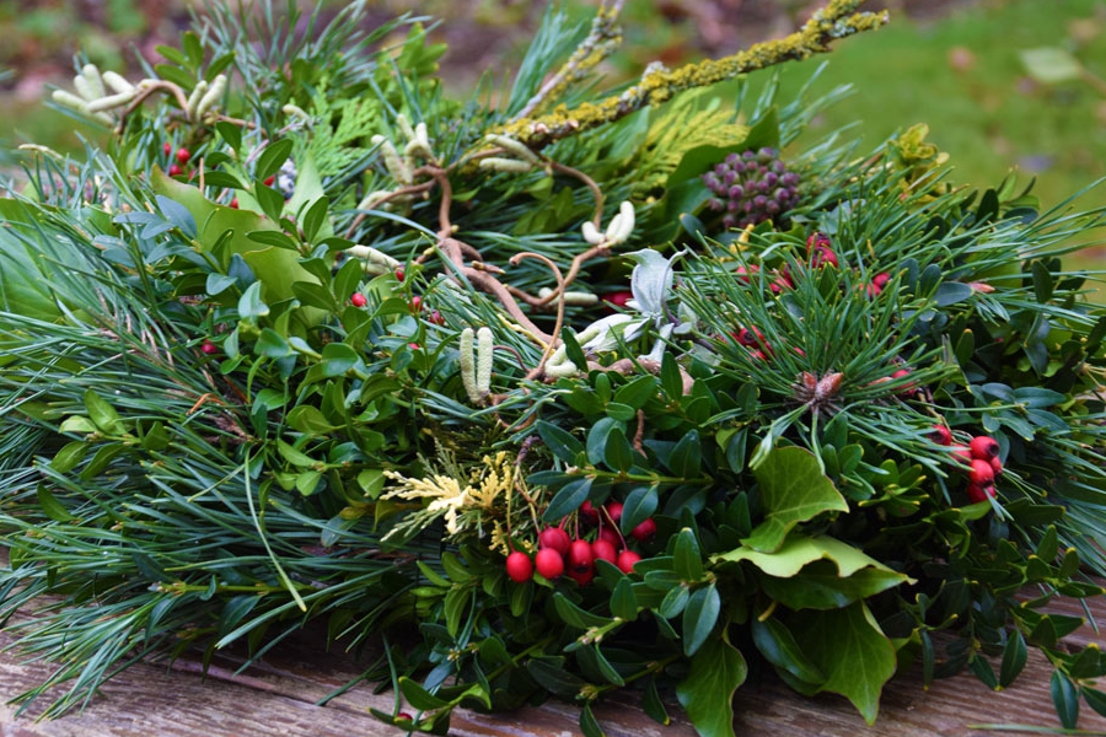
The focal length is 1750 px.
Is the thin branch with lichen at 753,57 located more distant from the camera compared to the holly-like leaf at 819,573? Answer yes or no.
Yes.
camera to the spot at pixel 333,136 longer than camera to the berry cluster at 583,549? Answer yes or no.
Yes.
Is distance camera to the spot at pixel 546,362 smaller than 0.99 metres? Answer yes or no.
Yes.
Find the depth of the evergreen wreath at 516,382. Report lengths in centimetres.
Around 51.5 centimetres.
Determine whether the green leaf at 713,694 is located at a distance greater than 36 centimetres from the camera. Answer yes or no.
Yes.
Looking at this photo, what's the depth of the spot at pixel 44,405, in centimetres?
Around 51.7 centimetres.
